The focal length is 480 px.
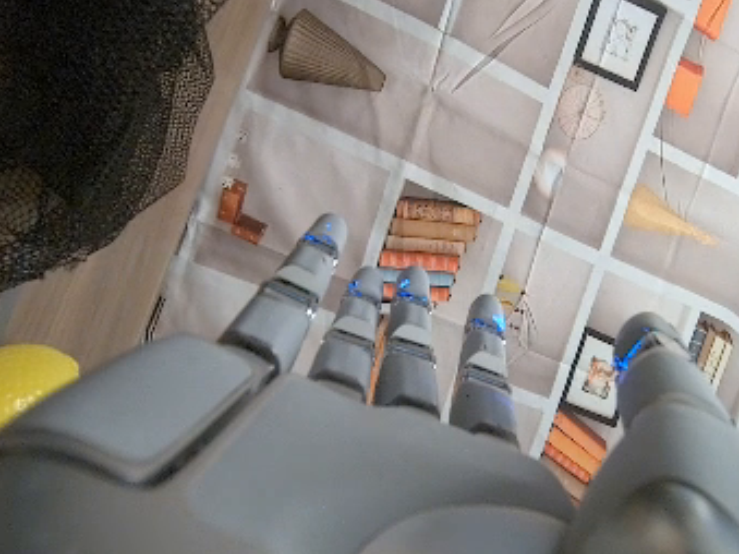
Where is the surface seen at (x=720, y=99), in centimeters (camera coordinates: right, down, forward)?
(48.0, -22.5, 60.8)

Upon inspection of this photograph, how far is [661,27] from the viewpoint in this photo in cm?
59.9

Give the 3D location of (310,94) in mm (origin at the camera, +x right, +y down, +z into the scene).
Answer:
(-64, -197, 594)

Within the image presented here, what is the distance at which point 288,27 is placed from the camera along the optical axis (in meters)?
0.591

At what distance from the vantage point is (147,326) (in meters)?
0.596

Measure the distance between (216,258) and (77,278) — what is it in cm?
20.1

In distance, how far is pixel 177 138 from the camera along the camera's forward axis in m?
0.384

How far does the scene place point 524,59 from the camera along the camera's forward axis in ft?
1.961

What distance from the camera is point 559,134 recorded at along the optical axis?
0.606 metres

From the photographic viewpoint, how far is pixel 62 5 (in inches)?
10.47

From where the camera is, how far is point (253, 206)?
59.9cm

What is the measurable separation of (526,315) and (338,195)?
282 millimetres

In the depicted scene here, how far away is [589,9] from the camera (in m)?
0.595

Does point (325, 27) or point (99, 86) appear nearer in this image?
point (99, 86)

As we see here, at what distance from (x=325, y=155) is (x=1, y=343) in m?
0.357

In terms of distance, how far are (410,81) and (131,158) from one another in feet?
1.177

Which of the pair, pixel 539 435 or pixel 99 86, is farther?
pixel 539 435

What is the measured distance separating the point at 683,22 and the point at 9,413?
780 mm

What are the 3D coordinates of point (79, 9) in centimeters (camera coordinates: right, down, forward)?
(-14.0, -12.2, 27.0)

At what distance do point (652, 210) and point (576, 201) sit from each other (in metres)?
0.113
